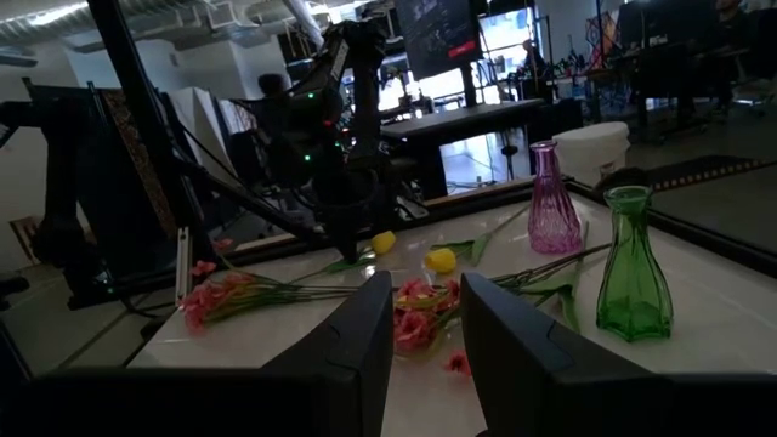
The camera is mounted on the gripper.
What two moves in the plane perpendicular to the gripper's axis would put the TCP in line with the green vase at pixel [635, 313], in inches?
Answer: Right: 8.0 in and down: 5.5 in
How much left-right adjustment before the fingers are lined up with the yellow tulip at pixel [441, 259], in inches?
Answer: Right: 2.4 in
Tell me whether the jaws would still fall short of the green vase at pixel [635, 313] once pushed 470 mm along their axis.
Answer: No
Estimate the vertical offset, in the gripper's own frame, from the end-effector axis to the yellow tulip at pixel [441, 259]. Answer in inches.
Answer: Down: 7.2 in
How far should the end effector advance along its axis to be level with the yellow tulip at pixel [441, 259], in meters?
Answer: 0.394 m
